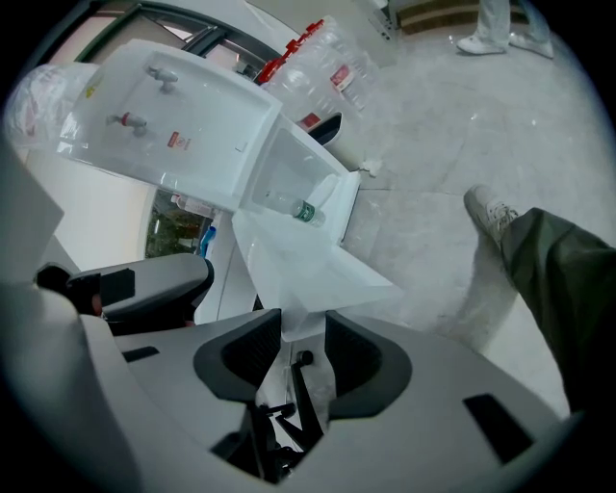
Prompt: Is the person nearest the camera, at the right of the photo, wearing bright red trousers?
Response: No, the trousers are dark green.

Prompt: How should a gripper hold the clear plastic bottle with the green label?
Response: Gently around its sides, without crushing it.

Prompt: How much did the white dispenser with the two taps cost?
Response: The photo can't tell us what the dispenser cost.

Prompt: which one is more distant the surface at (403, 296) or the surface at (295, 150)
Tell me briefly.
Response: The surface at (295, 150), by depth.

